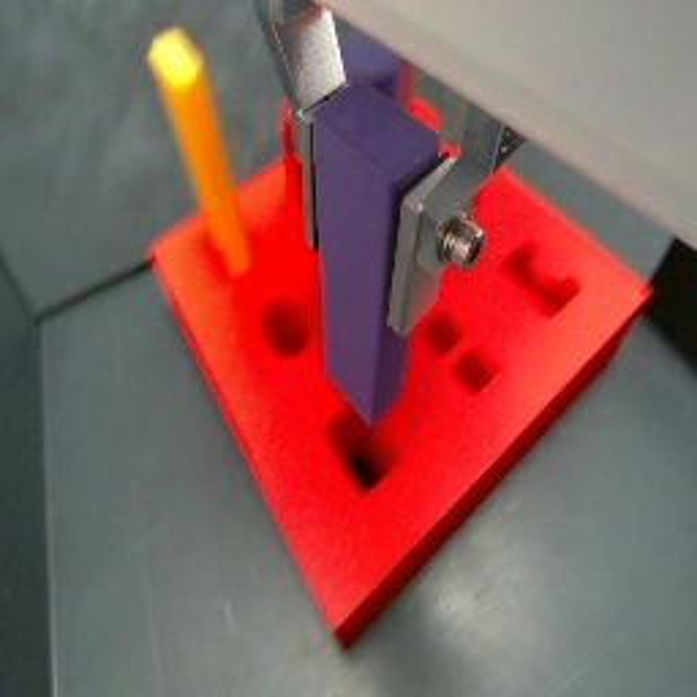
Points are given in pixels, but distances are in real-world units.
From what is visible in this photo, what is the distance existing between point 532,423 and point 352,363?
0.370 ft

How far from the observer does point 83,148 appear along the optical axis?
0.33 meters

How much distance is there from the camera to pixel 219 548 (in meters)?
0.25

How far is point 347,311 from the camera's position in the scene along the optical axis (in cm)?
15.3

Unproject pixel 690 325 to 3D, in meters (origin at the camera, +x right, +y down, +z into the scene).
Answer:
(0.226, -0.013, 0.273)

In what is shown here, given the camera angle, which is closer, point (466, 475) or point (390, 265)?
point (390, 265)

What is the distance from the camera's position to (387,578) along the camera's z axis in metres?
0.20

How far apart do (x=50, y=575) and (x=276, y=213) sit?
0.22m

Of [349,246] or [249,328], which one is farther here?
[249,328]

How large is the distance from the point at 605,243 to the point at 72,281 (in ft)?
1.41

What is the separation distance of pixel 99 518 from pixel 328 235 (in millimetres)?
221

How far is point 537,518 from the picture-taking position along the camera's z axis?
24.5 centimetres

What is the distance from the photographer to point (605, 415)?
27.0 cm

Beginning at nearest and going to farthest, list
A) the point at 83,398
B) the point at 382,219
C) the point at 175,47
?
the point at 382,219 → the point at 175,47 → the point at 83,398

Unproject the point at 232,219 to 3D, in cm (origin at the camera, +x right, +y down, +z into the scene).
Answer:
(-6.4, -5.9, 25.5)

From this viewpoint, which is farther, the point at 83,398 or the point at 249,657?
the point at 83,398

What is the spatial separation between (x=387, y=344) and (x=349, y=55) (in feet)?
0.36

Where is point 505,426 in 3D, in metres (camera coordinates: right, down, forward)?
(0.085, 0.029, 0.218)

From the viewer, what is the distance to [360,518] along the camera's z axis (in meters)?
0.20

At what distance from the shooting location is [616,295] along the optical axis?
0.25 m

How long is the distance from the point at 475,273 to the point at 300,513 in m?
0.15

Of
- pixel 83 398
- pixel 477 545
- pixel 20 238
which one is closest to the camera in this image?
pixel 477 545

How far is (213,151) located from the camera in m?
0.23
